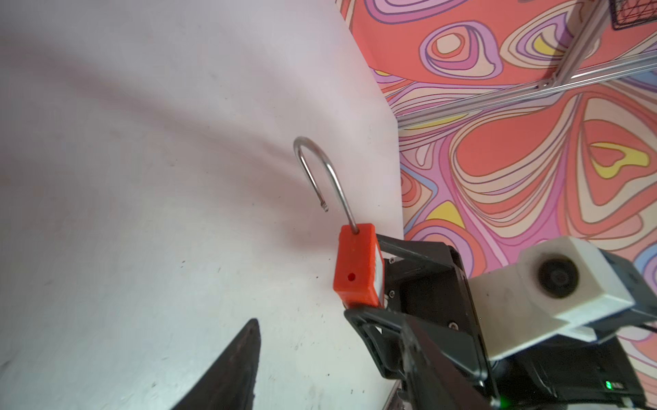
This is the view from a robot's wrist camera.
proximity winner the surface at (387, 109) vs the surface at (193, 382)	the surface at (193, 382)
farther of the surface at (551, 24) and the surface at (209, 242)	the surface at (551, 24)
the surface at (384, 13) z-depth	47.8 cm
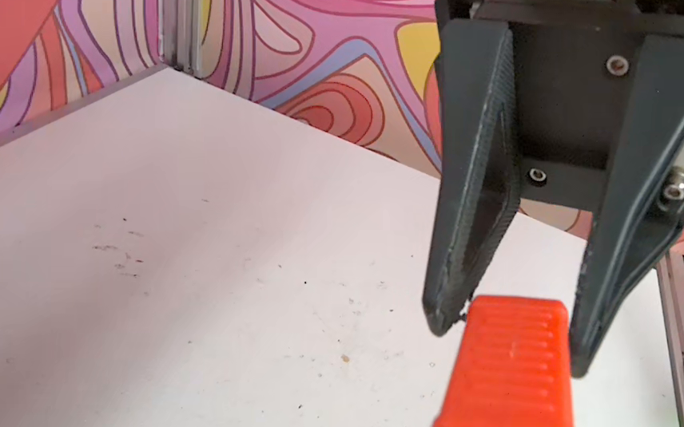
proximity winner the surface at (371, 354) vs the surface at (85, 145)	the surface at (371, 354)
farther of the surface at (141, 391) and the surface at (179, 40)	the surface at (179, 40)
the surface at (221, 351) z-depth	46.7 cm
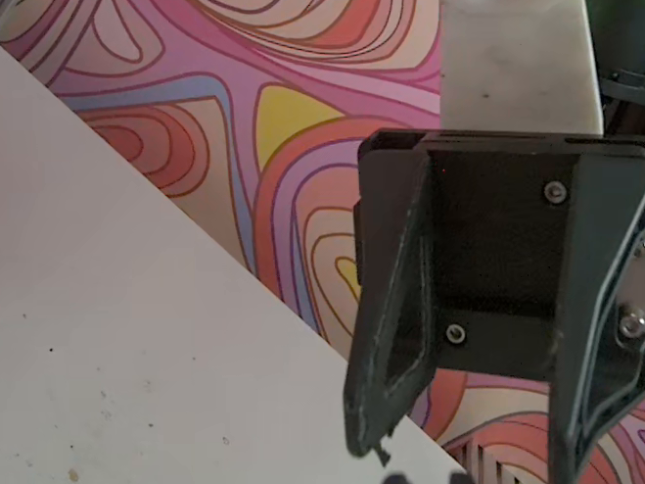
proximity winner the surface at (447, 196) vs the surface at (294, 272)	the surface at (447, 196)
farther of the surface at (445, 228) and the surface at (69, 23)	the surface at (69, 23)
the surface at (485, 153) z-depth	18.2 cm
